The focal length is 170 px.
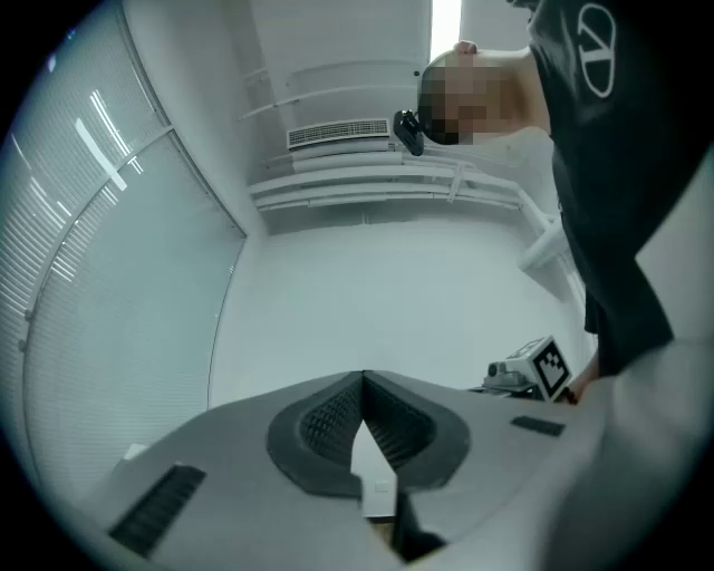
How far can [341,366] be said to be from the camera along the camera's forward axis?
105.7cm

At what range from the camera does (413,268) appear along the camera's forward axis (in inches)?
54.50

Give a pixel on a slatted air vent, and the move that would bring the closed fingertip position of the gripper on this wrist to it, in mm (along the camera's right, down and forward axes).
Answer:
(339,134), offset (-164, -1416, 1098)

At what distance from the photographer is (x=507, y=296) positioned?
114.9cm

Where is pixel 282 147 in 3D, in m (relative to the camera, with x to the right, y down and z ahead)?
(-1.048, -1.947, 1.867)

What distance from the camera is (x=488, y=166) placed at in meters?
1.45

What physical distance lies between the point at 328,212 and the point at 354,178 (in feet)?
1.69

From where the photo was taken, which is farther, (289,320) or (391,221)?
(391,221)

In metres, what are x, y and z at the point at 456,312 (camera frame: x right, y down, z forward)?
(0.751, 0.210, 1.148)

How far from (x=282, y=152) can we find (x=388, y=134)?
1629mm

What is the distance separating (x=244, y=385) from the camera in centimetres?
102.6

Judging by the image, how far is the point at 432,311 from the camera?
3.861 ft

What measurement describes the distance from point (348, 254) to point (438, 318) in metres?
0.94

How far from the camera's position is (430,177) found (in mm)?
1538

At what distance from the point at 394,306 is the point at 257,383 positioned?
118.5cm

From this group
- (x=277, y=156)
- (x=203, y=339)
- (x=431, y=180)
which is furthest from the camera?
(x=277, y=156)

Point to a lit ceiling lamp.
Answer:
[446,25]

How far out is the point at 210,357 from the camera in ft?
2.94
